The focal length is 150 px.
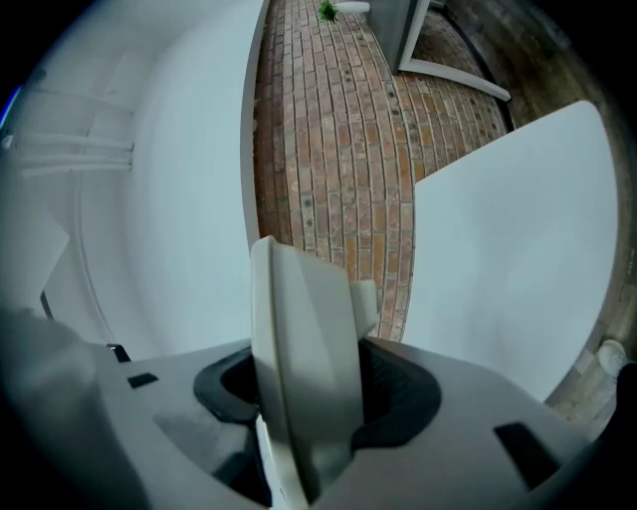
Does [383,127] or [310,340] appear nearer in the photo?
[310,340]

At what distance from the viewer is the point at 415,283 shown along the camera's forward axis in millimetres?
565

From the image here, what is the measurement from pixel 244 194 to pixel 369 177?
0.496 meters

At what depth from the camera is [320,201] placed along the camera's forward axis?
598 millimetres

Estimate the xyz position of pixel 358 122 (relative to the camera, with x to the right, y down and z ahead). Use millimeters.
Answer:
(165, -556, 486)

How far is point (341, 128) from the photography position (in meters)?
0.507

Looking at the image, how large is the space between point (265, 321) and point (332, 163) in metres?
0.639

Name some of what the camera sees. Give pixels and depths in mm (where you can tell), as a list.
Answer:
- table (518, 258)
- telephone (298, 330): 72 mm

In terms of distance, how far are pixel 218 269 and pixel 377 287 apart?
72.2cm

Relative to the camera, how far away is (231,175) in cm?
49.7

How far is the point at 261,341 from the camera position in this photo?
67 millimetres

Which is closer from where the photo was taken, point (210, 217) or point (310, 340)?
point (310, 340)

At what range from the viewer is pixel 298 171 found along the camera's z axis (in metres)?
0.584

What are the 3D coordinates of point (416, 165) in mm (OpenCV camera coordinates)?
(391, -364, 485)

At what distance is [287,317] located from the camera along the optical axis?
7.2cm

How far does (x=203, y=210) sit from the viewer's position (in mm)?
555

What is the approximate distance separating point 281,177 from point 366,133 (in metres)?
0.405

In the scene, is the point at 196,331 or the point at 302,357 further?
the point at 196,331
